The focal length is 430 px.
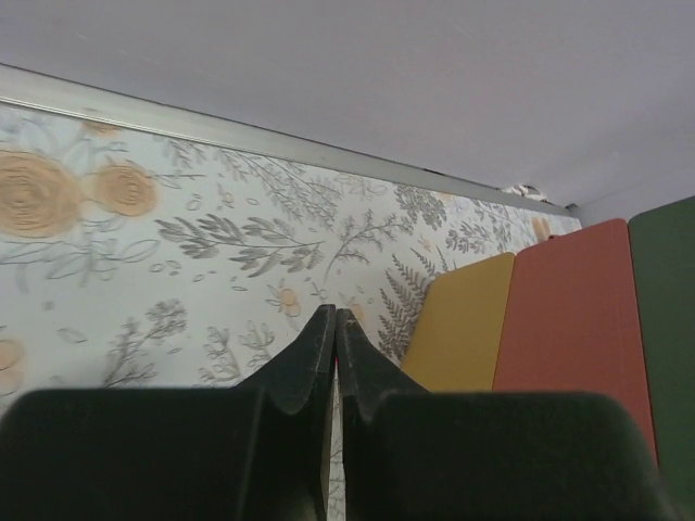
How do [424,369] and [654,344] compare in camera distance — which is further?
[424,369]

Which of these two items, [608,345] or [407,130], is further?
[407,130]

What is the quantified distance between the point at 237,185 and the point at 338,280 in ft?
0.299

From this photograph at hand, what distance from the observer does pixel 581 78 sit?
1.154 feet

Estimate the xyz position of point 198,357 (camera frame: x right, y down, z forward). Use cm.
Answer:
(-6.8, 4.5, 20.4)

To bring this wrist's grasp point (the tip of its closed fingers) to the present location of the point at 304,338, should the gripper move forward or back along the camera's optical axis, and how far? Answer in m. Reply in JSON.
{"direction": "back", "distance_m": 0.039}

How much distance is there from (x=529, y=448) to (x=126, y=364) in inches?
7.29

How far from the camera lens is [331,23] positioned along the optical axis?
226 millimetres

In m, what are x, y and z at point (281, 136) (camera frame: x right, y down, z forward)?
(-0.042, -0.095, 0.314)

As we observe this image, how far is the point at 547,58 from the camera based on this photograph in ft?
1.020

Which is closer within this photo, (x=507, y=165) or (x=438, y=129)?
(x=438, y=129)

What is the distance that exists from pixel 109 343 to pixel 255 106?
0.571 ft

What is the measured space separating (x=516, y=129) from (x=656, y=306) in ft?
0.887

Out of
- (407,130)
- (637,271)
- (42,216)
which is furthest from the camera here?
(407,130)

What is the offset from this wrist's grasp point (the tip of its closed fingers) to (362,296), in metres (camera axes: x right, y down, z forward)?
(0.018, 0.005, 0.152)

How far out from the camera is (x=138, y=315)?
0.190 meters

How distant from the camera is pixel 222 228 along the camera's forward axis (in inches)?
9.27

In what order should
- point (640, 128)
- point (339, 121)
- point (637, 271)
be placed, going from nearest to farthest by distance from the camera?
point (637, 271) → point (339, 121) → point (640, 128)

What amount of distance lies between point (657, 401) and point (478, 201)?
1.131 ft

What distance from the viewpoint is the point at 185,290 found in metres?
0.210

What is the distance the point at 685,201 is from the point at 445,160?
236 millimetres

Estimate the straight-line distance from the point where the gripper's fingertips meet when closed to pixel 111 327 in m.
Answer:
0.101

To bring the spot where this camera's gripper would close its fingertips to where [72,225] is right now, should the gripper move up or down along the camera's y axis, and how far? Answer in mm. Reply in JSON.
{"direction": "up", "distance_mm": 35}

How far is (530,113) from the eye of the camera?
0.398m

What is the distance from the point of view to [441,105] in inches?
13.55

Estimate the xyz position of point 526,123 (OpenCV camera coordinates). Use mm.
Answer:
(185, -140, 418)

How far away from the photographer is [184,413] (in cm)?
3.3
